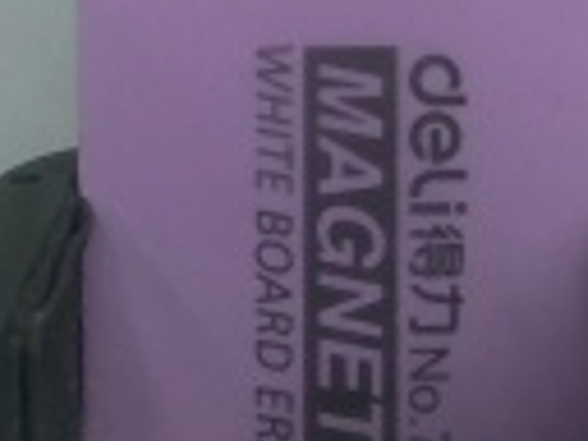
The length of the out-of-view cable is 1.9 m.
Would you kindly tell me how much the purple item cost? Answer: I'm sorry, but I can't tell its price from the photo.
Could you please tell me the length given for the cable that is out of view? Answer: It is 1.9 m.
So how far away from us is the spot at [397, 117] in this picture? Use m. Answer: 0.087 metres
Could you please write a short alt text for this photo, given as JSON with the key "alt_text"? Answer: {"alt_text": "Close-up of a purple surface with dark printed lettering turned sideways, next to a dark object at the left edge."}
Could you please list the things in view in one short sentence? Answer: There is a purple item with dark printed text, a dark object at the left edge, and a pale background.
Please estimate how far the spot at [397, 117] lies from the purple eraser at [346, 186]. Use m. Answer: 0.007 metres
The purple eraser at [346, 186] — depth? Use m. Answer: 0.087 metres
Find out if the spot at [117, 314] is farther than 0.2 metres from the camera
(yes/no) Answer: no
